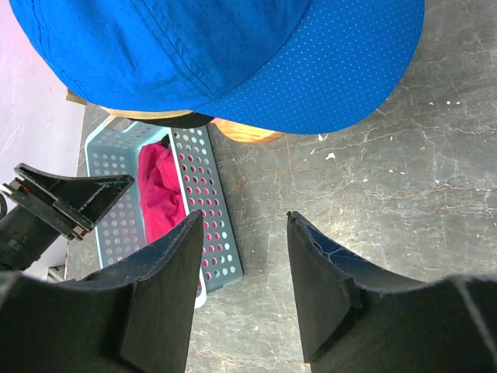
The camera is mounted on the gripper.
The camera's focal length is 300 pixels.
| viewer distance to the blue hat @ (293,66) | 0.205 metres |
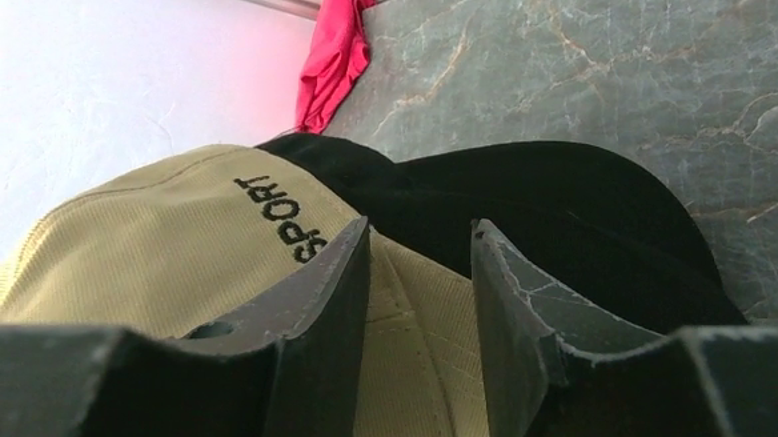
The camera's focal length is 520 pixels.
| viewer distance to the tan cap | 0.144 metres |
